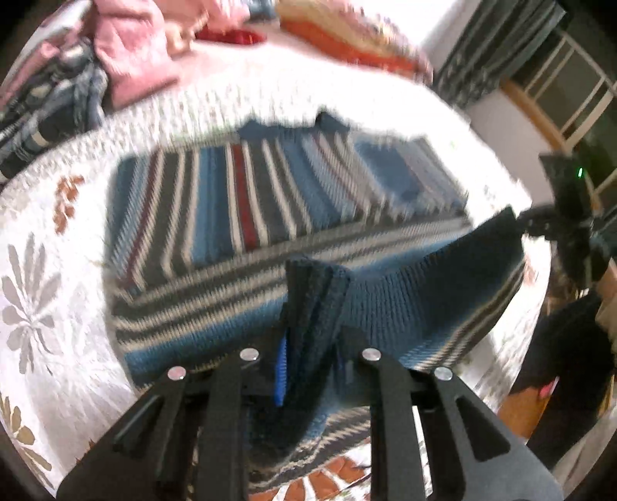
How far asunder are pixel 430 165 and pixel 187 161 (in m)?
0.393

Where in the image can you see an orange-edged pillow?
[347,34]

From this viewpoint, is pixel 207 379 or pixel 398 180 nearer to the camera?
pixel 207 379

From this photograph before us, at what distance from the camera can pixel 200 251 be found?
19.4 centimetres

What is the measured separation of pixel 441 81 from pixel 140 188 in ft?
9.490

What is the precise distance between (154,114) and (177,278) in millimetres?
294

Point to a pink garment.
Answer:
(135, 50)

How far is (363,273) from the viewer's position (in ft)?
0.762

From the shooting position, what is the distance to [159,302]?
164mm

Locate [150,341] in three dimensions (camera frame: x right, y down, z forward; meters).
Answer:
(-0.128, 0.071, 0.148)

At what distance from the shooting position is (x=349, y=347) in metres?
0.087

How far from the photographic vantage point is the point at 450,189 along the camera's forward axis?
14.30 inches

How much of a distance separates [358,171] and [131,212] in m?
0.278

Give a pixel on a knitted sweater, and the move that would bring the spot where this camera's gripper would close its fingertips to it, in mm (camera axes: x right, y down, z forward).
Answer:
(269, 200), offset (-42, -89, 110)

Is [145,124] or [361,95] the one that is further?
[361,95]

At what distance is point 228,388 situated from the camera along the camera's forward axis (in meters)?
0.060

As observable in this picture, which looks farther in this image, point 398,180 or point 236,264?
point 398,180

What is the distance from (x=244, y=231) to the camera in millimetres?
216

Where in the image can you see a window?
(570,84)

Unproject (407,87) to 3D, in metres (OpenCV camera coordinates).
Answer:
(0.376, -0.642, 0.691)

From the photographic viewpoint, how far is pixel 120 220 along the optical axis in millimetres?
178

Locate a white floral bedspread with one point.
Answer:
(50, 269)
